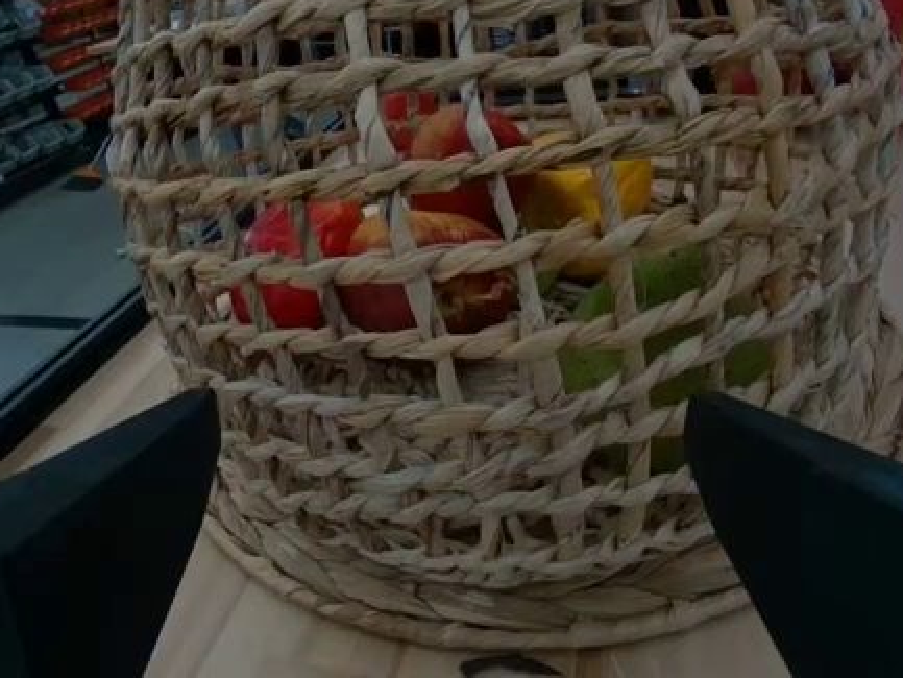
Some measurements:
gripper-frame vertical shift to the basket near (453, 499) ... down by 6.9 centimetres
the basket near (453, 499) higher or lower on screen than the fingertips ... lower
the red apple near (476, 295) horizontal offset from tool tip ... right by 1.0 centimetres
